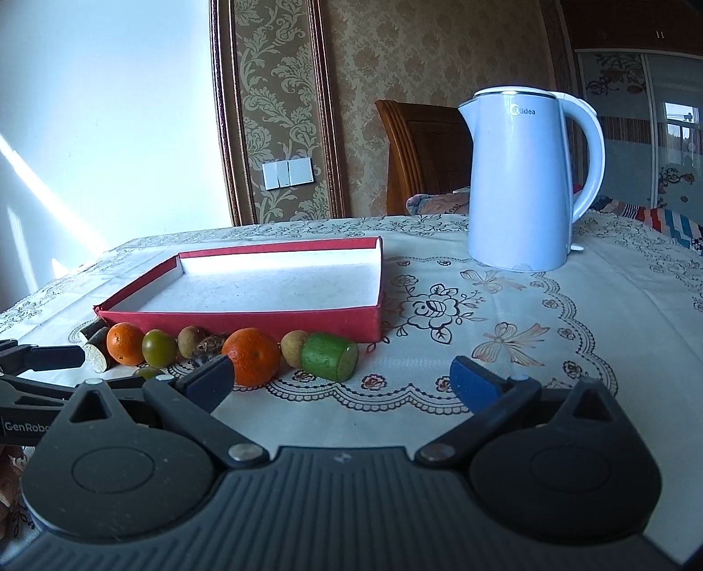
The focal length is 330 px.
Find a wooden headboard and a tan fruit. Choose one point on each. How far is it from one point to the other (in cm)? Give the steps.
Wooden headboard: pixel (430, 141), depth ≈ 124.7 cm
Tan fruit: pixel (291, 344), depth ≈ 23.3 cm
Gap across the image ≈ 74.2 cm
Depth gap = 124.7 - 23.3 = 101.4 cm
Distance = sqrt(gap across the image^2 + depth gap^2) = sqrt(74.2^2 + 101.4^2) = 125.6 cm
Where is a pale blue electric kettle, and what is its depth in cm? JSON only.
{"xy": [523, 209], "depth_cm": 34.5}
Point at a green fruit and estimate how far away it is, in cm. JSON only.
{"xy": [159, 348], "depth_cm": 24.5}
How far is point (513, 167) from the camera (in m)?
0.337
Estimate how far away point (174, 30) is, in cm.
73.5
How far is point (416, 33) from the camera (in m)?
1.186
